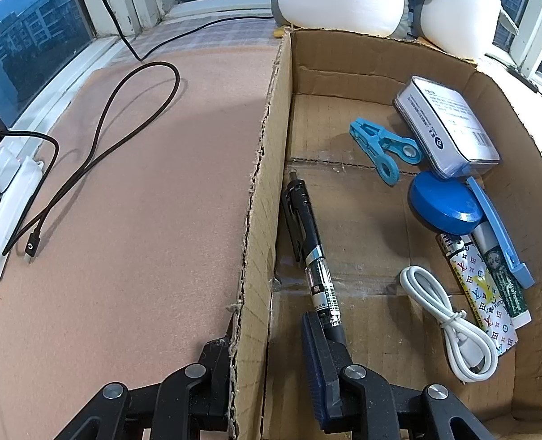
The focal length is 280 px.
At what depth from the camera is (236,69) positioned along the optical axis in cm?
25.5

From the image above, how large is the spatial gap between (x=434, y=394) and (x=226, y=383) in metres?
0.06

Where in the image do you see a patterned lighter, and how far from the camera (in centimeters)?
(482, 295), 11.5 centimeters

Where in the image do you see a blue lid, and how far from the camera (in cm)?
(445, 203), 13.8 cm

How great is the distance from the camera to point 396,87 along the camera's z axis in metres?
0.20

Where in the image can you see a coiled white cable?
[454,321]

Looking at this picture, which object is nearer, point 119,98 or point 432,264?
point 432,264

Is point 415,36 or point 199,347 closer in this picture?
point 199,347

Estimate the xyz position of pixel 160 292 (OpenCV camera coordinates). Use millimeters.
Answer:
(-64, 40, 145)

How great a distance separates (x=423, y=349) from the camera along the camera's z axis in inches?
4.60

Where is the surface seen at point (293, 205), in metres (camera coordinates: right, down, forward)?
(0.012, -0.008, 0.153)

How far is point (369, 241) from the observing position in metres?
0.15

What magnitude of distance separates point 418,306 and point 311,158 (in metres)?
0.11

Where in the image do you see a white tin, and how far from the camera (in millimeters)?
[447, 123], 139 millimeters

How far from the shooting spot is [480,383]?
0.10 metres

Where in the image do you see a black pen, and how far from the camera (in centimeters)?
(310, 255), 13.6 centimeters

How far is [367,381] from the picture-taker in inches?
2.69

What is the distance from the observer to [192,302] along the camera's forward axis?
0.14 metres

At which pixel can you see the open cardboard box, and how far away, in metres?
(261, 191), 0.104 metres

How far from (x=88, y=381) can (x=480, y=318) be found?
0.23m

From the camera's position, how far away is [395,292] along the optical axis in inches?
5.28

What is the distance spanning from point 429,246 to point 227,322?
0.409 ft
